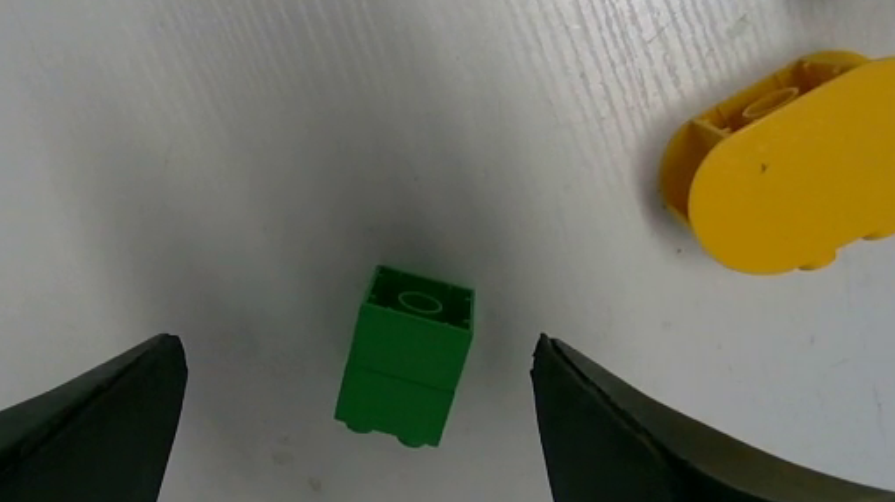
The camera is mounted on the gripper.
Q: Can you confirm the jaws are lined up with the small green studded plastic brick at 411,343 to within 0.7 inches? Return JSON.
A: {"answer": false}
